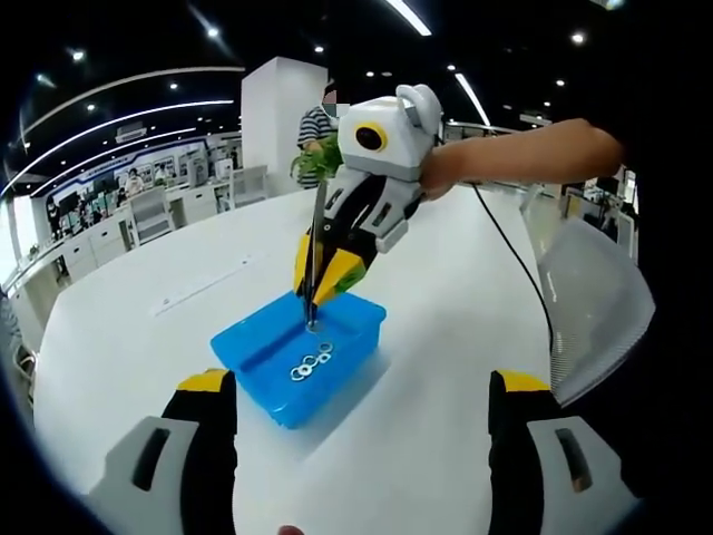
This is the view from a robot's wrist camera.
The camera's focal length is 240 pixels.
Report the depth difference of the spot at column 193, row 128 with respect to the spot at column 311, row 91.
704mm

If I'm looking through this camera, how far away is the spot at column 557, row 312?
299mm

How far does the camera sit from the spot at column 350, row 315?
295mm

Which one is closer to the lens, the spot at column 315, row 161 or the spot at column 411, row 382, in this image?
The spot at column 411, row 382

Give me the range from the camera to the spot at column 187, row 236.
668mm

